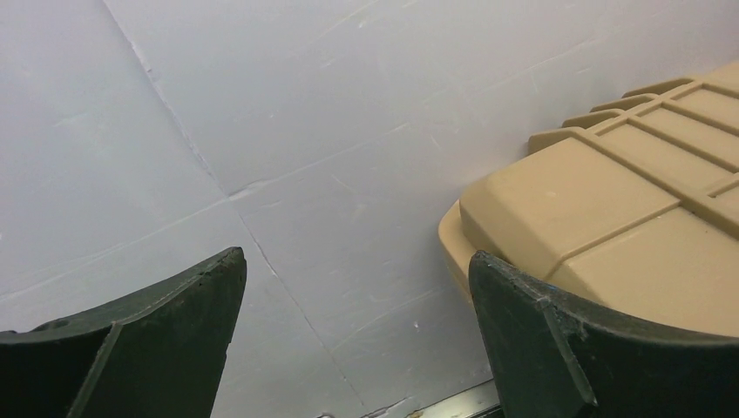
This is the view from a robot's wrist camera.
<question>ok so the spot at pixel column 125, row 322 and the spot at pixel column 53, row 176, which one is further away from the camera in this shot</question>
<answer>spot at pixel column 53, row 176</answer>
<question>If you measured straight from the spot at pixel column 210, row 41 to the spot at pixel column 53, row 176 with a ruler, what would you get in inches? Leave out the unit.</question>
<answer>3.4</answer>
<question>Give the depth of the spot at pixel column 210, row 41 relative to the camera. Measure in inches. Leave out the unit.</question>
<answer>5.6</answer>
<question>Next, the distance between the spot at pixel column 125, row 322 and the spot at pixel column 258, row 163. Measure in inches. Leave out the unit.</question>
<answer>4.2</answer>
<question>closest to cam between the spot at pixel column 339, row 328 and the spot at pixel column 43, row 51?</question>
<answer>spot at pixel column 43, row 51</answer>
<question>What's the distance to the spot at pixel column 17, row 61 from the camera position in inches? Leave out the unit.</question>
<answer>5.2</answer>
